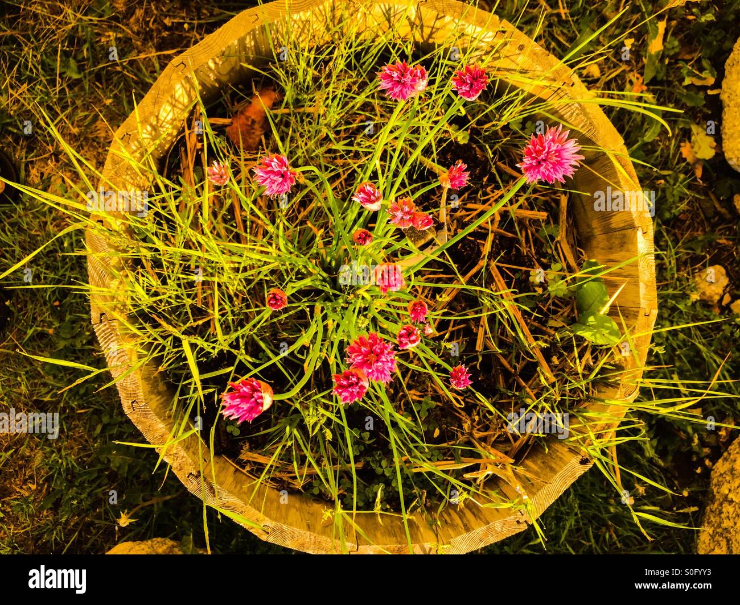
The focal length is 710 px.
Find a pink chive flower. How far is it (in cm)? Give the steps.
Position in the image: (550, 156)
Edge pixels: (524, 174), (575, 140)
Size in pixels = sqrt((575 - 524)**2 + (174 - 140)**2) = 61 px
Physical size ~ 3.5 cm
Distance from the camera = focal length * physical size / size in pixels = 710 * 3.5 / 61 = 40.7 cm
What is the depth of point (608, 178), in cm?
47.4
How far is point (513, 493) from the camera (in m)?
0.464
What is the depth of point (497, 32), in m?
0.455
